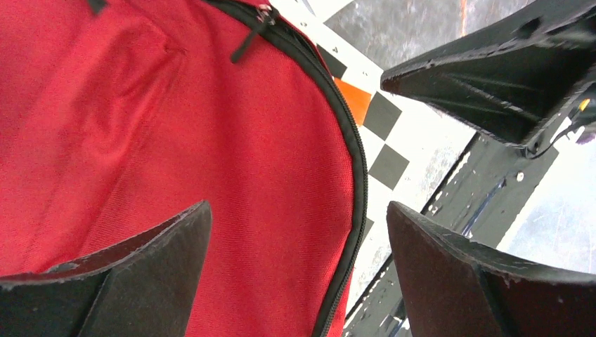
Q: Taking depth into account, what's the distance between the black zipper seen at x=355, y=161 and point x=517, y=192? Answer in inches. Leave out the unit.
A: 12.0
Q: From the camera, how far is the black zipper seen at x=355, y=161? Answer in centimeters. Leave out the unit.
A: 17.4
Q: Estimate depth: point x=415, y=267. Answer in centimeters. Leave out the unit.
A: 11.0
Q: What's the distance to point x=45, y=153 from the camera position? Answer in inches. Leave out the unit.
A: 6.8
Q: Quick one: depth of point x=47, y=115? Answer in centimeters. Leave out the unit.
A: 16.8
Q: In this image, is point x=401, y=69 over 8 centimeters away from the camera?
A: yes
